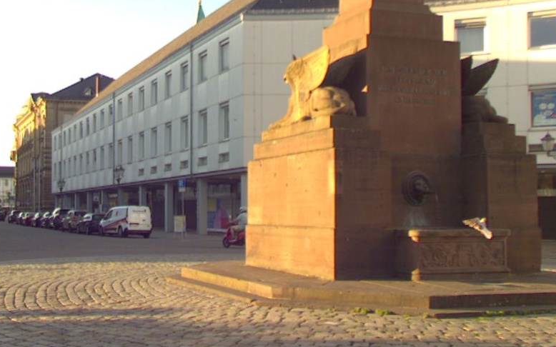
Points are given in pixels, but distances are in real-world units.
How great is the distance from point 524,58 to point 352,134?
29013 mm

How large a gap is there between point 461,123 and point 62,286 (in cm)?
715

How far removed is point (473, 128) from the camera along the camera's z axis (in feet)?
39.7

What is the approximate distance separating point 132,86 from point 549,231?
156ft

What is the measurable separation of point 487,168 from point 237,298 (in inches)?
176

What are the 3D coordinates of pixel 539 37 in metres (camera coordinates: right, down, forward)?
(13.86, -7.18, 42.93)

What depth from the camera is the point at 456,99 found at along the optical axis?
1209 centimetres

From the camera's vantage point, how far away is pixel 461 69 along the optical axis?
39.8 ft

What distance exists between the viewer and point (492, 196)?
11659 millimetres

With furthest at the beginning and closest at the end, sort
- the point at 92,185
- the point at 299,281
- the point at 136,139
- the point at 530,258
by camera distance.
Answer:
the point at 92,185
the point at 136,139
the point at 530,258
the point at 299,281

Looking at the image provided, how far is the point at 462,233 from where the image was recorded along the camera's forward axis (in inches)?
418

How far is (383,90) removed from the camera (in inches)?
450

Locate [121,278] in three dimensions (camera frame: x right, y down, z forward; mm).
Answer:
(-3037, 1986, 13604)

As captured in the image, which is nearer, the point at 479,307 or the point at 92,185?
the point at 479,307

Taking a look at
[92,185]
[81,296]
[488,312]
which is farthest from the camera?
[92,185]

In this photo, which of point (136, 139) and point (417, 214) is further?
point (136, 139)

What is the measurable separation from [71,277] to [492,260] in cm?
793

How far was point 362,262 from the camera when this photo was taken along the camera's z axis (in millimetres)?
10478

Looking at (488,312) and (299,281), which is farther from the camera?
(299,281)

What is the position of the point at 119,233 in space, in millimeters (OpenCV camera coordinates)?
(-9046, 3346, 39989)

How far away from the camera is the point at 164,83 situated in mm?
49232

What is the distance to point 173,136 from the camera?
155 feet

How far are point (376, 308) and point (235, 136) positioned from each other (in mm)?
30085
